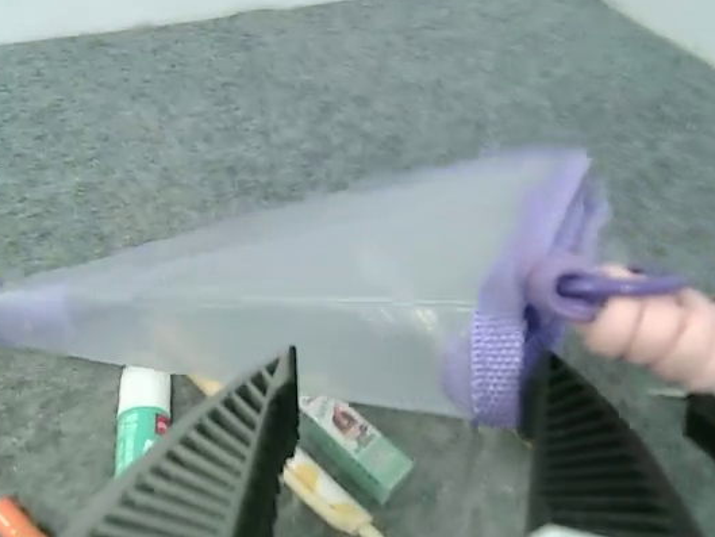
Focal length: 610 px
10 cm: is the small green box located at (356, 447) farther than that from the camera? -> Yes
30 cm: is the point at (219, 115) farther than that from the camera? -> Yes
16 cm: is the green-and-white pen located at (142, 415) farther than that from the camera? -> Yes
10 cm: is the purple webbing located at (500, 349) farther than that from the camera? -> Yes
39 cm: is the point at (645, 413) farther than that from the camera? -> No
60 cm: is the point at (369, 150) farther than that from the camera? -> No
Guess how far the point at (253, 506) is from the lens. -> 8.6 cm
